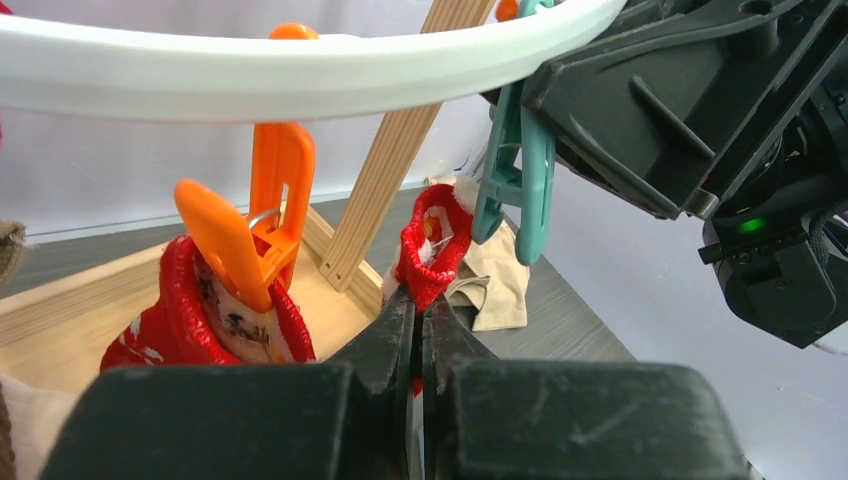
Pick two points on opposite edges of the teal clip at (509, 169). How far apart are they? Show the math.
Real size: about 2.0 cm
Edge pixels: (483, 165), (552, 177)
Apparent size = sqrt((552 - 483)^2 + (177 - 165)^2) = 70 px
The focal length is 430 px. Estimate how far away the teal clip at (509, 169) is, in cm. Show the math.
Depth = focal length * real size / apparent size = 430 * 2.0 / 70 = 12.3 cm
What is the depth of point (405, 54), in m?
0.08
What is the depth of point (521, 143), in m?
0.12
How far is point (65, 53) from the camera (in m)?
0.06
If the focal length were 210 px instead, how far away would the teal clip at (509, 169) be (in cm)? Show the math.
Depth = focal length * real size / apparent size = 210 * 2.0 / 70 = 6.0 cm
